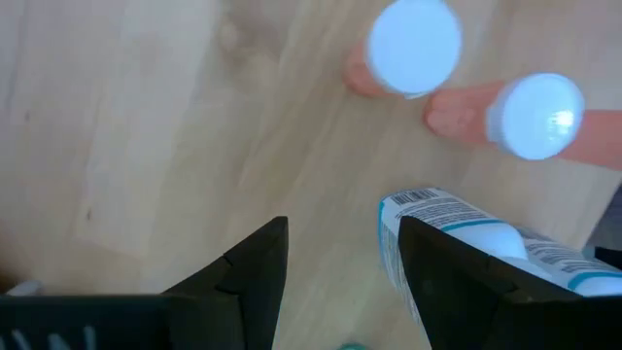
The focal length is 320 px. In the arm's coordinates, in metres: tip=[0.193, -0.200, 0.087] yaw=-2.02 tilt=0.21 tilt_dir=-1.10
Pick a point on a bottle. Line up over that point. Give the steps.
Bottle: at (521, 115)
Going straight down, the gripper lands at: (320, 196)
Offset right in the picture ≈ 0.053 m
Offset up in the picture ≈ 0.040 m
Picture right, in the arm's axes = (cos(yaw), sin(yaw)) = (cos(-2.02), sin(-2.02)) = (-0.434, -0.901)
Picture up, in the arm's axes = (-sin(yaw), cos(yaw)) = (0.901, -0.434)
Move = offset right × picture right + offset up × picture up = 0.053 × (-0.434, -0.901) + 0.040 × (0.901, -0.434) = (0.013, -0.065) m
New position = tip + move = (0.193, -0.200) + (0.013, -0.065) = (0.206, -0.265) m
Length of the move = √(0.013² + (-0.065)²) = 0.066 m
Already lined up (within 0.02 m)? 0.066 ≥ 0.02, so no
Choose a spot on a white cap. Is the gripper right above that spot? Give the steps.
White cap: at (415, 35)
Going straight down, the gripper lands at: (320, 196)
Offset right in the picture ≈ 0.019 m
Offset up in the picture ≈ 0.062 m
Picture right, in the arm's axes = (cos(yaw), sin(yaw)) = (cos(-2.02), sin(-2.02)) = (-0.434, -0.901)
Picture up, in the arm's axes = (-sin(yaw), cos(yaw)) = (0.901, -0.434)
Move = offset right × picture right + offset up × picture up = 0.019 × (-0.434, -0.901) + 0.062 × (0.901, -0.434) = (0.048, -0.044) m
New position = tip + move = (0.193, -0.200) + (0.048, -0.044) = (0.241, -0.244) m
Length of the move = √(0.048² + (-0.044)²) = 0.065 m
Lined up (within 0.02 m)? 0.065 ≥ 0.02, so no
